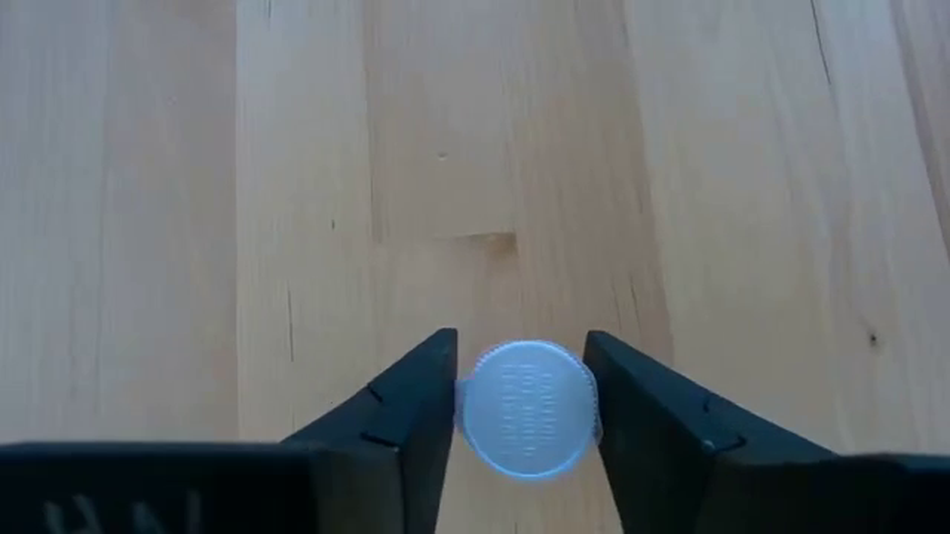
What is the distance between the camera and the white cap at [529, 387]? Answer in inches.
About 3.6 inches from the camera.
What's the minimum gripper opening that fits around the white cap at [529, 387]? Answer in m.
Something like 0.026 meters.
